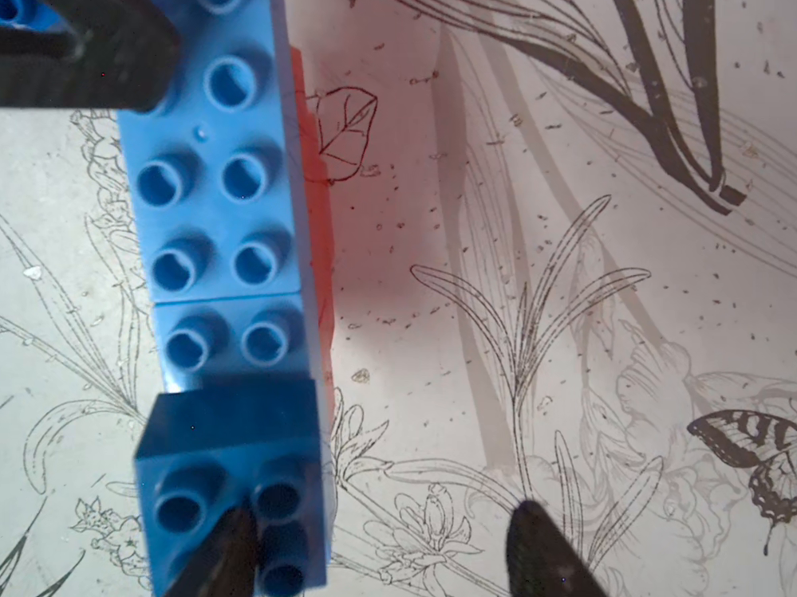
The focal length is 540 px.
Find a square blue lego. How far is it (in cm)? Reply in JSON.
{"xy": [232, 447], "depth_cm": 9.3}
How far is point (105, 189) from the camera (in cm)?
18.3
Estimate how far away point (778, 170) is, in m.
0.185
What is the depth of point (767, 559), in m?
0.218
